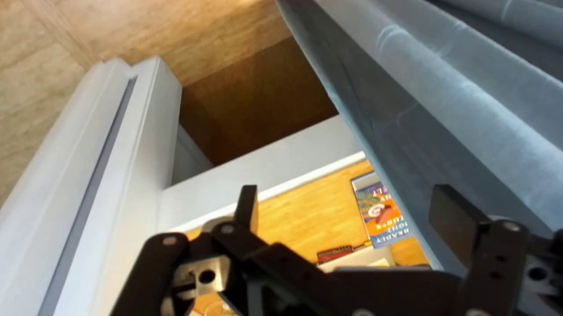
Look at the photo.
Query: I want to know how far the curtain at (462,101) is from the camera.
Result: 10.0 inches
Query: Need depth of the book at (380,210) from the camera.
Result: 28.0 inches
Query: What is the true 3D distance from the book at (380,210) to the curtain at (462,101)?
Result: 19.3 inches
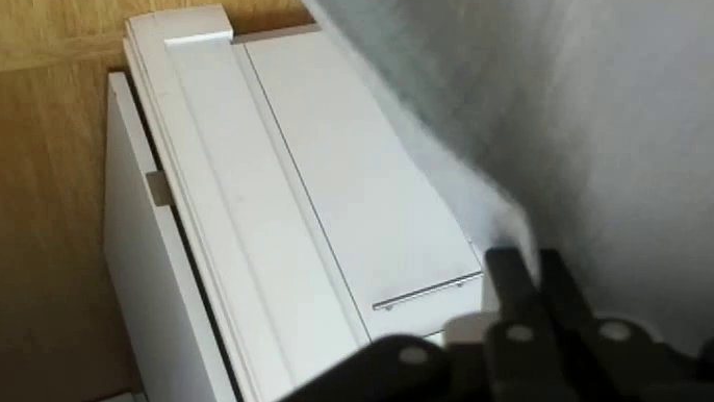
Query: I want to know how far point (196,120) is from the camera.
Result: 69.5 inches
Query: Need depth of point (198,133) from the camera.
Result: 68.7 inches
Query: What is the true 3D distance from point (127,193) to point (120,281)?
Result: 25.6 inches
